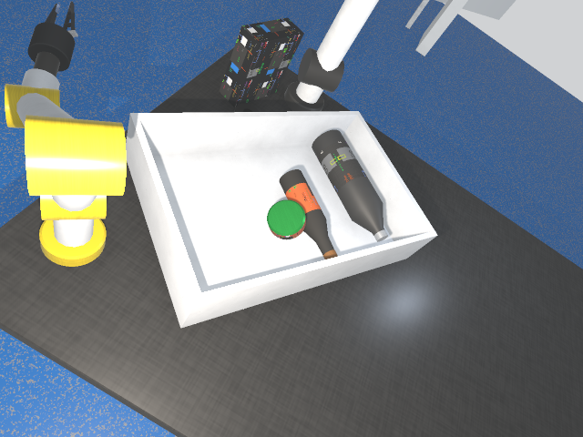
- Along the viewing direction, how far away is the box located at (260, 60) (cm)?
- The camera is separated from the box located at (260, 60) by 100.1 cm.
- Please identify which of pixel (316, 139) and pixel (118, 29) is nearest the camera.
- Comparing pixel (316, 139) and pixel (118, 29), the smaller distance from the camera belongs to pixel (316, 139).
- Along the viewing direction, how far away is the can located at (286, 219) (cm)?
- The distance between the lens and the can located at (286, 219) is 88.4 cm.
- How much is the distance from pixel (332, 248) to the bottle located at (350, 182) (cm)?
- Going straight from pixel (332, 248) to the bottle located at (350, 182) covers 19.2 cm.
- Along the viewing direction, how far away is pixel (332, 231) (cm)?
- Along the camera's viewing axis, pixel (332, 231) is 98.9 cm out.
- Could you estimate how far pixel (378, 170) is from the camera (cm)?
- The camera is separated from pixel (378, 170) by 106.5 cm.
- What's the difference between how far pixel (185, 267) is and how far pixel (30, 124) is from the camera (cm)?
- Depth-wise, pixel (185, 267) exceeds pixel (30, 124) by 28.3 cm.
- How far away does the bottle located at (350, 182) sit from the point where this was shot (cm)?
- The bottle located at (350, 182) lies at roughly 100.0 cm from the camera.
